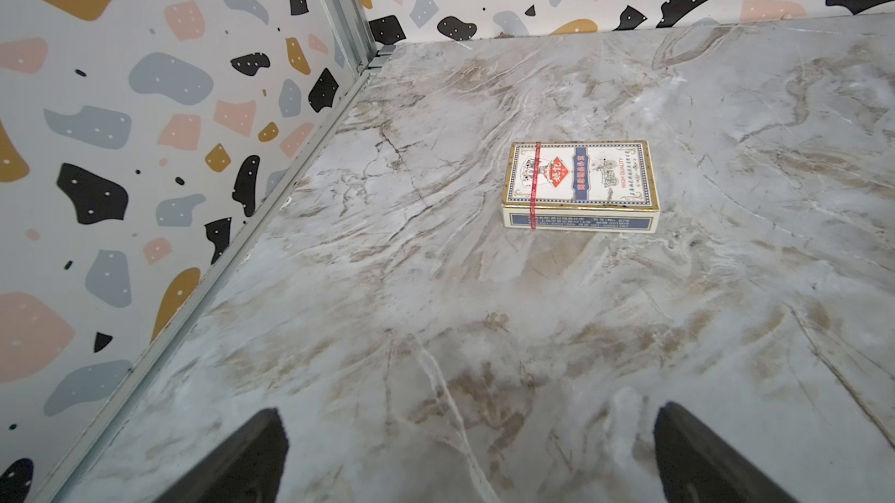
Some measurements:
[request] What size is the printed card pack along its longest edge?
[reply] About 3.4 inches
